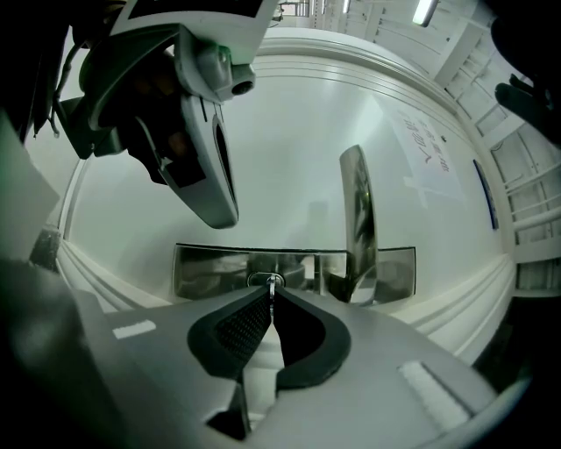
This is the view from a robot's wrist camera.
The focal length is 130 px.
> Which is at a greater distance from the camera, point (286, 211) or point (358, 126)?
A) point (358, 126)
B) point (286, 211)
A) point (358, 126)
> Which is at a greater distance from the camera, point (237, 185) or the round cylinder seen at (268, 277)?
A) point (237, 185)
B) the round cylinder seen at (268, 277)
A) point (237, 185)
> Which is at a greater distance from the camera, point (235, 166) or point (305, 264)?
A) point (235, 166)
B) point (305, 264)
A) point (235, 166)
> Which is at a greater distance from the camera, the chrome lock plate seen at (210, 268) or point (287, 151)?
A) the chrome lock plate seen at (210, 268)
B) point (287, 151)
B) point (287, 151)
